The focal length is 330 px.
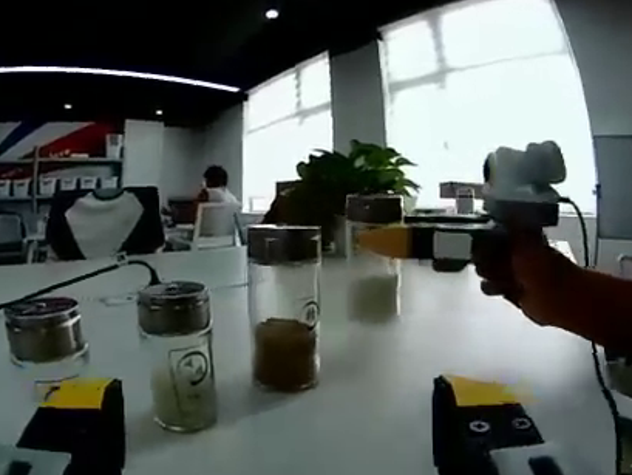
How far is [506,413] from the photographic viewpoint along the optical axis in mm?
74

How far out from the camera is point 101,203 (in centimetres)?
101.5

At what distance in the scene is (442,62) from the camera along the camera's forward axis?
2267 millimetres

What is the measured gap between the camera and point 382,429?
17.4 centimetres

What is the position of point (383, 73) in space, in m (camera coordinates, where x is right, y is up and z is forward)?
(0.653, 1.487, 2.660)

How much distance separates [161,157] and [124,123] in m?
0.877

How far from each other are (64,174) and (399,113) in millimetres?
4530

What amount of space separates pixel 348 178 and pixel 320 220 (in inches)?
6.36

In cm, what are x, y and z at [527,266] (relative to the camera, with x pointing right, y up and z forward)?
(17.7, -2.3, 22.7)

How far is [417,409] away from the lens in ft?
0.635

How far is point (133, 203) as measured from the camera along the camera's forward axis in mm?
1065

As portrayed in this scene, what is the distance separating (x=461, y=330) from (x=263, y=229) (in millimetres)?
265

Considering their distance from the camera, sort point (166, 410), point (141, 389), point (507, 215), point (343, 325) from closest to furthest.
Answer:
point (166, 410) < point (141, 389) < point (507, 215) < point (343, 325)

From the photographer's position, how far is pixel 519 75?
181.7 cm

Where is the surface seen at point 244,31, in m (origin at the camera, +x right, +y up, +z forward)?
(-0.711, 2.234, 2.948)

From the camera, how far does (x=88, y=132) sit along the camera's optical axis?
3973 mm

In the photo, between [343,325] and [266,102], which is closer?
[343,325]

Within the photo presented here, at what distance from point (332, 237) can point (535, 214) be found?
0.825 metres

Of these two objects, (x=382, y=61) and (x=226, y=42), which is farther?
(x=226, y=42)

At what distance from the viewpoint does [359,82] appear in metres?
2.851

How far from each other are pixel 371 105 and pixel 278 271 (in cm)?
288.2

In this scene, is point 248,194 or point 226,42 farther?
point 248,194

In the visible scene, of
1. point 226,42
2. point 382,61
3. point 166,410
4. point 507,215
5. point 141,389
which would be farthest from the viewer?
point 226,42
